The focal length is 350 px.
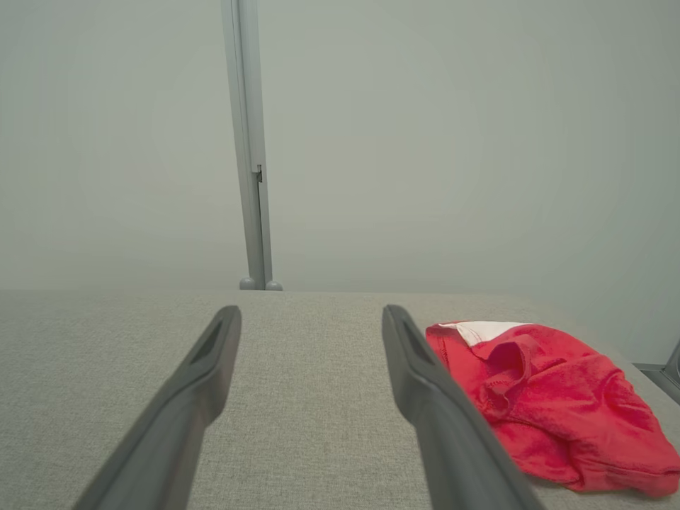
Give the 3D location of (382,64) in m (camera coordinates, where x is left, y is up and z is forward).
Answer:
(-0.073, 0.336, 0.656)

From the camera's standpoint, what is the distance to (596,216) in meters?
0.755

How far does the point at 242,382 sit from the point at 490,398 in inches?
8.26

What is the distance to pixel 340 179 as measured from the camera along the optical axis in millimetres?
729

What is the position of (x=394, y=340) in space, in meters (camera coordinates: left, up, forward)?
(-0.014, -0.023, 0.094)

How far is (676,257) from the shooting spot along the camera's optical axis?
78.6 cm

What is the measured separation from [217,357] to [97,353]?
350 millimetres

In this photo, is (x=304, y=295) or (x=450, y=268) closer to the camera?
(x=304, y=295)

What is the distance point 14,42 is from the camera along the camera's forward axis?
630 mm

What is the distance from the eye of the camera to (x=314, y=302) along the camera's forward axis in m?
0.478

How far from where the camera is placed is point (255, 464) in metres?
0.237

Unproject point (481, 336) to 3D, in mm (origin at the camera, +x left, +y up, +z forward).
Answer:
(-131, -77, 336)

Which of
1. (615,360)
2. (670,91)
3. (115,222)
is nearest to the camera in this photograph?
(615,360)

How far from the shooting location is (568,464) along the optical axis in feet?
0.810

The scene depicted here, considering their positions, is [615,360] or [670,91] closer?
[615,360]

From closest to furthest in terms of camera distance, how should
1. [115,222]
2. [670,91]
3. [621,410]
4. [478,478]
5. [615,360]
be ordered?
[478,478], [621,410], [615,360], [670,91], [115,222]

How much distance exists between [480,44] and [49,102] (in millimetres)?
835

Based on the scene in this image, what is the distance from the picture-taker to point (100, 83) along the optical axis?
0.665 m

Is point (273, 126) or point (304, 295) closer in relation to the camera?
point (304, 295)

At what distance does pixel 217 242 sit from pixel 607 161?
80.6 cm

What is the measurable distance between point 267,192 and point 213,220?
14.6 centimetres

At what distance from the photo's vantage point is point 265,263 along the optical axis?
31.76 inches

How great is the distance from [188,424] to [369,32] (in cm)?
71.2
